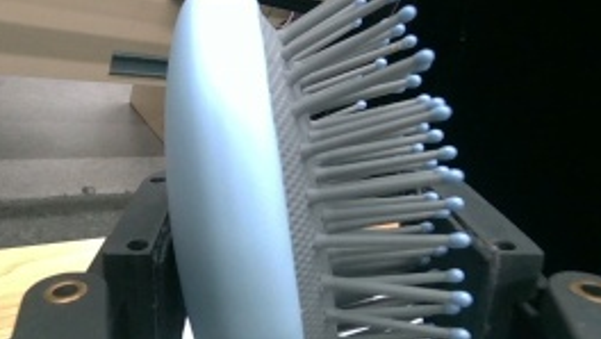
Give the depth of the point at (110,121) relative to the camera.
A) 3 ft
B) 6 ft

B

Is it the point at (3,194) or the point at (55,301) that's closer to the camera?
A) the point at (55,301)
B) the point at (3,194)

A

Does the gap between the lens and the point at (467,19) exceed 2 ft?
A) Yes
B) No

A

What's the distance to the point at (481,153) from the camera position?
A) 4 ft
B) 2 ft
C) 1 ft

A

